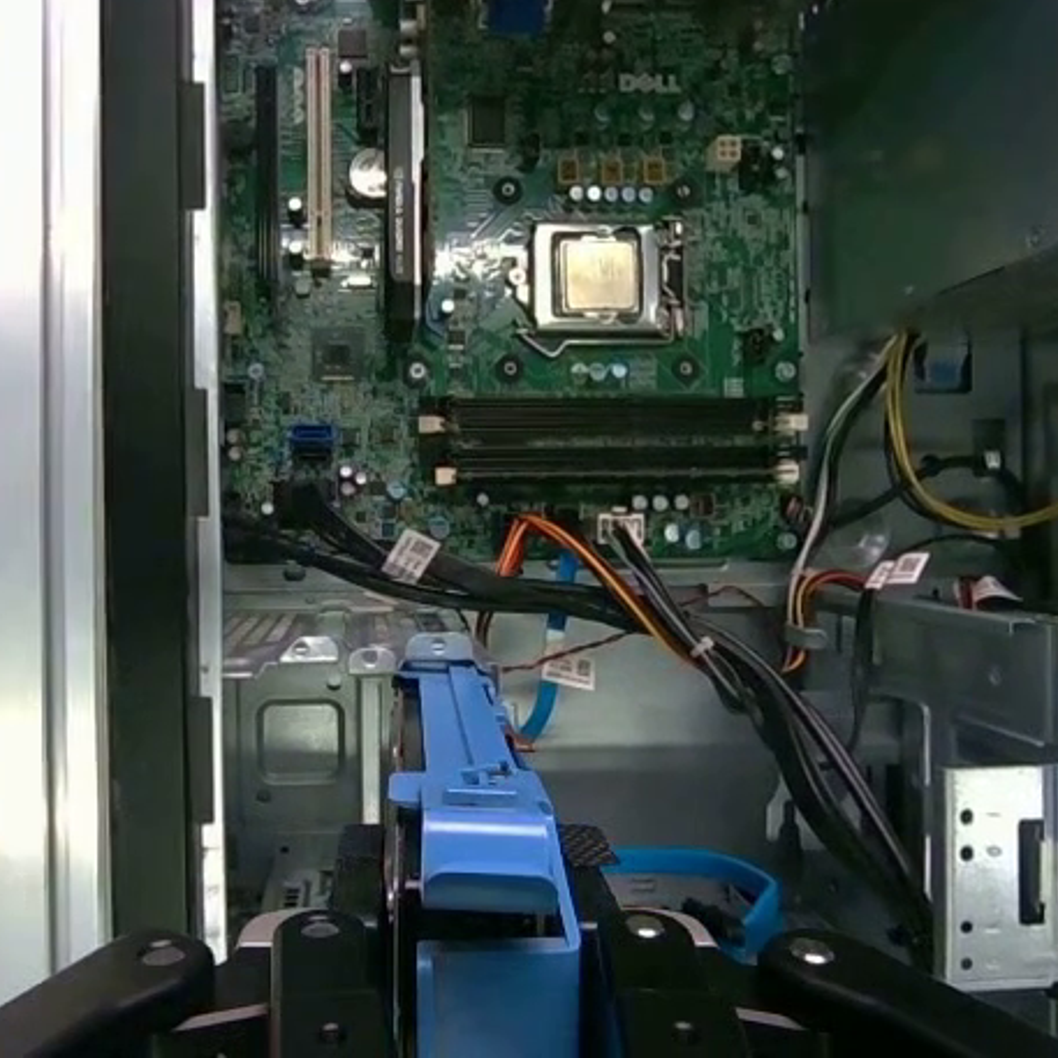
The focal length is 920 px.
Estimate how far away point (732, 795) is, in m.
0.408
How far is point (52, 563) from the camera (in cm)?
39.2
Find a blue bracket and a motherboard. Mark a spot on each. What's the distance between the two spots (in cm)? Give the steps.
Blue bracket: at (496, 998), depth ≈ 10.4 cm
Motherboard: at (508, 248), depth ≈ 38.4 cm
Offset across the image ≈ 17.0 cm
Depth offset = 38.4 - 10.4 = 28.0 cm
Straight-line distance = √(offset across the image² + depth offset²) = √(17.0² + 28.0²) = 32.8 cm
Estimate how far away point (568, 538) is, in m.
0.344
